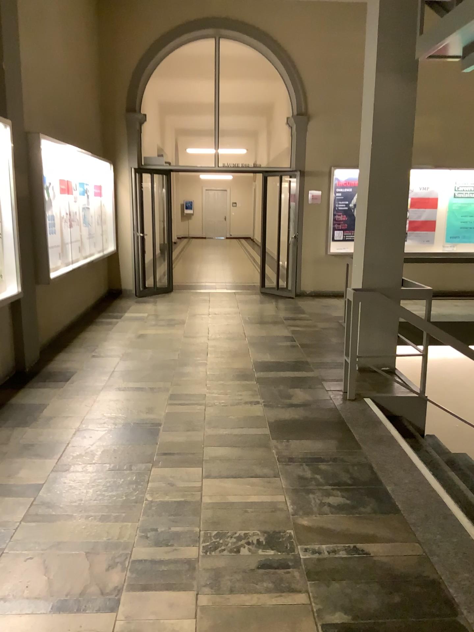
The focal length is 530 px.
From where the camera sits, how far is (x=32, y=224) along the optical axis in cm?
469

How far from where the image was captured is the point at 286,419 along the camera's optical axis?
387cm

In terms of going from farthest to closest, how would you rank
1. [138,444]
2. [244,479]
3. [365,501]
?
1. [138,444]
2. [244,479]
3. [365,501]

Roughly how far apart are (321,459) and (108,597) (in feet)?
5.20

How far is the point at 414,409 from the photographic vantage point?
4.35 meters

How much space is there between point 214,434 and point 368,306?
1612 millimetres

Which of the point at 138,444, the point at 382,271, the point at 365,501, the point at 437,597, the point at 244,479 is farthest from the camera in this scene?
the point at 382,271

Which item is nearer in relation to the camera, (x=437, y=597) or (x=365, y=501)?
(x=437, y=597)

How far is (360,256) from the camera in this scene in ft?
14.3

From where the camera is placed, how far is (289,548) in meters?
2.42

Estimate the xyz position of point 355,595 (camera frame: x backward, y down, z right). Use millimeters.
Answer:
(-2141, 1164, 487)

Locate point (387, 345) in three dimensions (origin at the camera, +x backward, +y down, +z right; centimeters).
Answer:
(-446, 31, 129)

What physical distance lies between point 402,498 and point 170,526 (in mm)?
1250

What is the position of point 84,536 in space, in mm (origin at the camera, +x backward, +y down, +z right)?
(-2479, 1069, -717)

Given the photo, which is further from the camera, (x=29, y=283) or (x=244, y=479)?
(x=29, y=283)

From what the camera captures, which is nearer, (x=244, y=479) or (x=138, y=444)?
(x=244, y=479)

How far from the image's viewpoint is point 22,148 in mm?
4508

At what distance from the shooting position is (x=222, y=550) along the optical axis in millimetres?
2391

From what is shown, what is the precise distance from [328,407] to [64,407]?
2.04 meters

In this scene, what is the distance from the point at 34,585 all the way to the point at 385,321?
3146 mm

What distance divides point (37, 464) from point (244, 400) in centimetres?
169

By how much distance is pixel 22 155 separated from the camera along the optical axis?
451cm

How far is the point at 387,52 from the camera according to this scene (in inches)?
156
